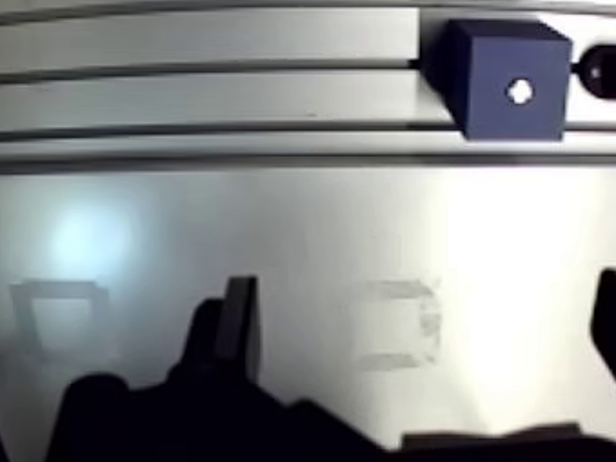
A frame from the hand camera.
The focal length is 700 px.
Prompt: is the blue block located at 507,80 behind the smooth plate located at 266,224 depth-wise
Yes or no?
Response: No.

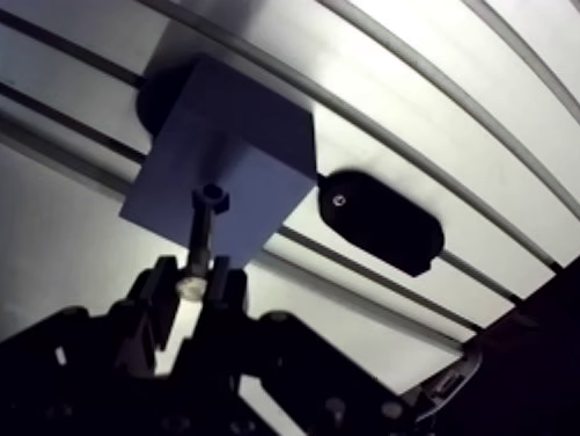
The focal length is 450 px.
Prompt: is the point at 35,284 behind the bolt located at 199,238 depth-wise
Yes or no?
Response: Yes.

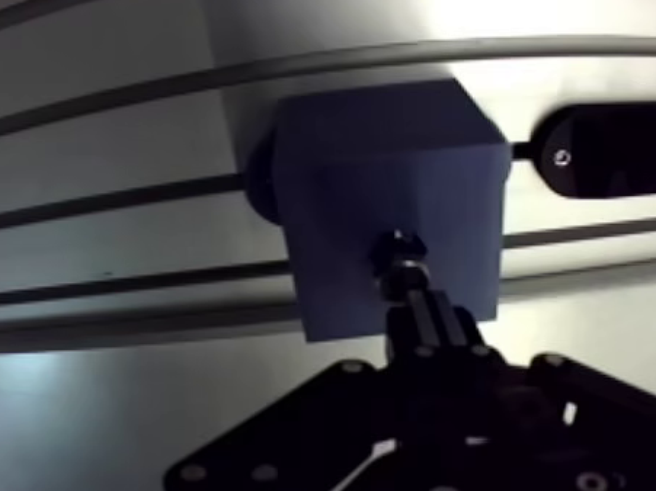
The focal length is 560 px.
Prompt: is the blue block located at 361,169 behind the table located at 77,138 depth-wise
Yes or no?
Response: No.

